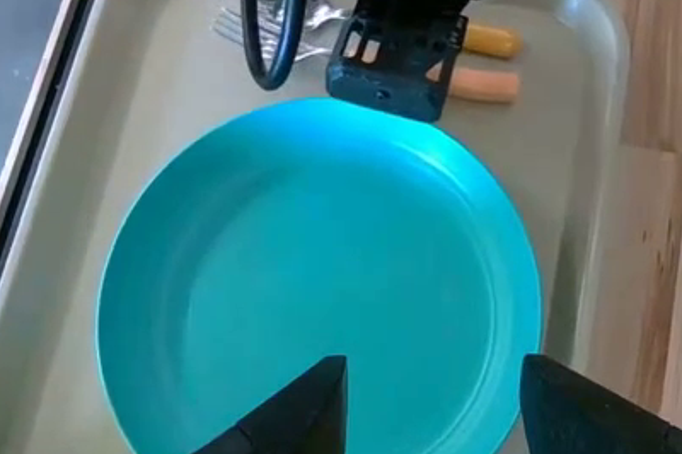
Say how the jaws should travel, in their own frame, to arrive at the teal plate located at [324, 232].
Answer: left: 2.1 inches; down: 1.2 inches; forward: 9.4 inches
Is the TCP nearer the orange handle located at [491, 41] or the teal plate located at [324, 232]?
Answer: teal plate
